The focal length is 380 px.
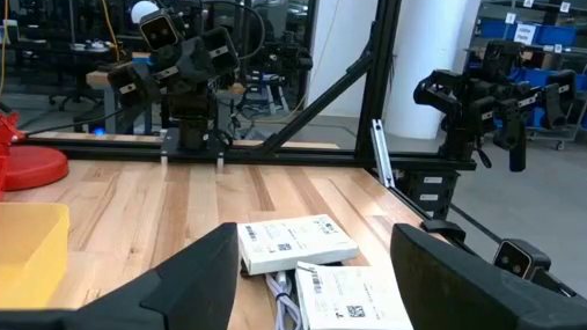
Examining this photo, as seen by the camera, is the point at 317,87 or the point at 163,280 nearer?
the point at 163,280

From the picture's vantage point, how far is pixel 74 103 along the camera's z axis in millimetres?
3638

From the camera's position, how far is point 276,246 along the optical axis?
0.392 meters

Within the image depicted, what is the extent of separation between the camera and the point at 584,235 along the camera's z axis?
2.519m

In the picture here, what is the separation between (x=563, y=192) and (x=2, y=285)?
3973 millimetres

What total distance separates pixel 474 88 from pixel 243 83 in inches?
55.97

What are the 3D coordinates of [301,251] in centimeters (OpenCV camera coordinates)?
(0.8, 8.9, 38.2)

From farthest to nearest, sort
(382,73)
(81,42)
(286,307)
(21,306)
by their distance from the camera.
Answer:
(81,42), (382,73), (286,307), (21,306)

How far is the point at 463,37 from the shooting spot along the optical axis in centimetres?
418.9

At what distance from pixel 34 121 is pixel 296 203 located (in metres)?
3.483

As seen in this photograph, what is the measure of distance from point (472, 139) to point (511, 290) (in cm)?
88.3

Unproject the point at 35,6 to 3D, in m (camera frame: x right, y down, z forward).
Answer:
(-2.474, -1.520, 3.528)

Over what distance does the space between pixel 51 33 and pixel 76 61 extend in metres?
0.397

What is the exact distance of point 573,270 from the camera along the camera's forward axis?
2077 millimetres

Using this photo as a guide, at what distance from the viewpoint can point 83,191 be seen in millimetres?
567

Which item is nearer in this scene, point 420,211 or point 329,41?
point 420,211

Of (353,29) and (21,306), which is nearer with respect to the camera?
(21,306)

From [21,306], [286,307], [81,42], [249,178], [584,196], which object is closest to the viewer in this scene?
[21,306]

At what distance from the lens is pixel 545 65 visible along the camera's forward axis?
4.461 meters

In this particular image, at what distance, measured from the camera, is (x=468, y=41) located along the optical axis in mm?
4193

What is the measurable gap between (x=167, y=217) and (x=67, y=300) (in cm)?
19.2

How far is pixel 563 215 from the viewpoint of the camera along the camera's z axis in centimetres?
281.6

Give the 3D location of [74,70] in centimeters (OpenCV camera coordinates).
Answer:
(-211.7, -91.8, 356.7)
